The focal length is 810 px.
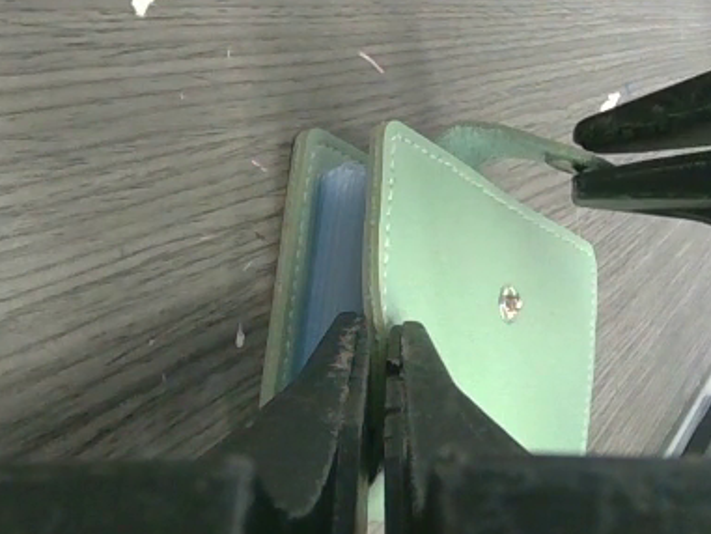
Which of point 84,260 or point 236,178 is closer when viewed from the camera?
point 84,260

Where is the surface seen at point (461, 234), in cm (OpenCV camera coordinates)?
(2.2, -0.7, 16.8)

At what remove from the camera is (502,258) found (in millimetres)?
181

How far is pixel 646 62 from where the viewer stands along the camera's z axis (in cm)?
36.9

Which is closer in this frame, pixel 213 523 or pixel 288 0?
pixel 213 523

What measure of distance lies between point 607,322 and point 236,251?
7.74 inches

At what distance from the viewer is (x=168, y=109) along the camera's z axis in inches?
5.47

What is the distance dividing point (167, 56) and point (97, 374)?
0.06 meters

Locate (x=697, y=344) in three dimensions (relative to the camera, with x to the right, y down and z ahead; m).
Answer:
(0.177, 0.040, 0.412)

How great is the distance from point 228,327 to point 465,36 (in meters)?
0.12

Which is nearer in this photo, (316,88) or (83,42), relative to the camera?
(83,42)

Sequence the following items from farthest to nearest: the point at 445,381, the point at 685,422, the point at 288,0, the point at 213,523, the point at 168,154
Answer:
the point at 685,422, the point at 288,0, the point at 168,154, the point at 445,381, the point at 213,523

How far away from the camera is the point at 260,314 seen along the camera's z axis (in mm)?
155

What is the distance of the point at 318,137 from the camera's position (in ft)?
0.55

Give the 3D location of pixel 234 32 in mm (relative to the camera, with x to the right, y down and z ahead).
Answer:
(-23, -44, 153)

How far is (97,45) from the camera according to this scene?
0.13 meters

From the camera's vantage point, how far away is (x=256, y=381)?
153 mm

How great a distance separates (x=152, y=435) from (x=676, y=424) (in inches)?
12.13

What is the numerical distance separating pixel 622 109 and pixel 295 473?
11.9cm

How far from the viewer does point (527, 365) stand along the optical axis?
189mm

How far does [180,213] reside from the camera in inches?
5.51

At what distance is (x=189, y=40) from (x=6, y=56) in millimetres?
36

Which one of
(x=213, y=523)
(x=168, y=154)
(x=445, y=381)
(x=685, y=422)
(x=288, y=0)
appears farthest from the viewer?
(x=685, y=422)
